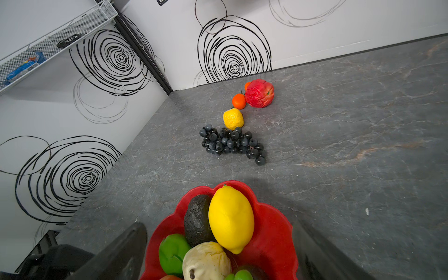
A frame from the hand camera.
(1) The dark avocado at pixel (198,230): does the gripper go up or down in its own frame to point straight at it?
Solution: down
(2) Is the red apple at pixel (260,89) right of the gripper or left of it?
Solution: right
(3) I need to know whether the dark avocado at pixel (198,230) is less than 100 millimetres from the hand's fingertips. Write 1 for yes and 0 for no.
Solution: 0
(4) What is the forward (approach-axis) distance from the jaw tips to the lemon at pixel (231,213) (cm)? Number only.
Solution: 9
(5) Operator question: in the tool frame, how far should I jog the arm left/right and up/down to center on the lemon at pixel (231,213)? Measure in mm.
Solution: right 15 / down 101
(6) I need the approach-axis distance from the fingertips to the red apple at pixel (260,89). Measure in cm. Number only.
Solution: 35
